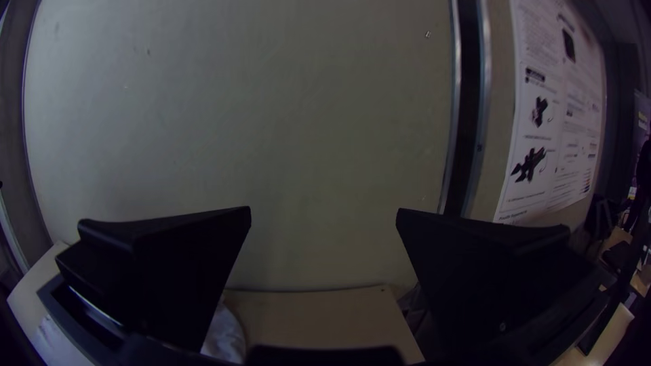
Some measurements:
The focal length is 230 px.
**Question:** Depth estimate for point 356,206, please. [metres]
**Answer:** Around 0.477 metres.

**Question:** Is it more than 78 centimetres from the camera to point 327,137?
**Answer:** nope

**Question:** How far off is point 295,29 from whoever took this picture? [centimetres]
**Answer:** I'd estimate 38.6 centimetres.

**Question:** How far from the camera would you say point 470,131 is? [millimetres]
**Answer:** 463 millimetres.

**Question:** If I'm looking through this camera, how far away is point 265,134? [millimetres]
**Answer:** 425 millimetres or so.

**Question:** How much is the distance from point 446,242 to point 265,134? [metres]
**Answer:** They're about 0.394 metres apart.

